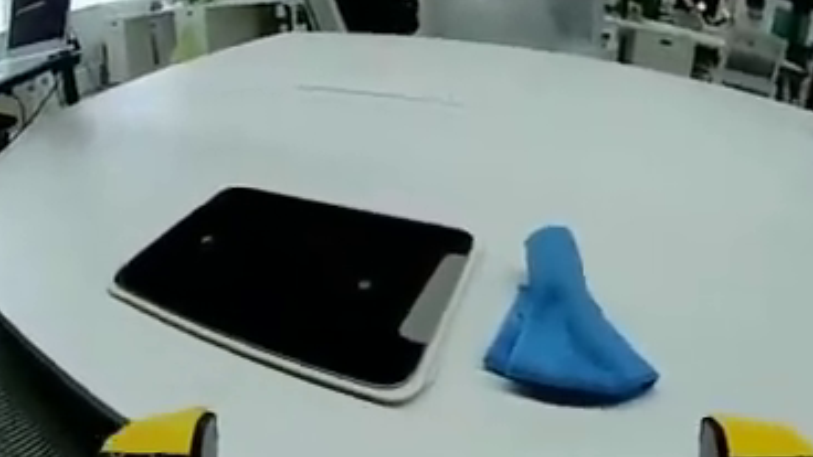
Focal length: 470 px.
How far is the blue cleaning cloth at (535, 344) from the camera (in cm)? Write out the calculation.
Physical span: about 6.3 cm
Opposite edges: (493, 371), (597, 307)
Apparent span = sqrt((597 - 493)^2 + (371 - 307)^2) = 122 px
Distance = focal length * physical span / apparent span = 470 * 6.3 / 122 = 24.3 cm
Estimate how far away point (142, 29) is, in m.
3.954
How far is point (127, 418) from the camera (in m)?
0.181
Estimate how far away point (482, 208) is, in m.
0.386
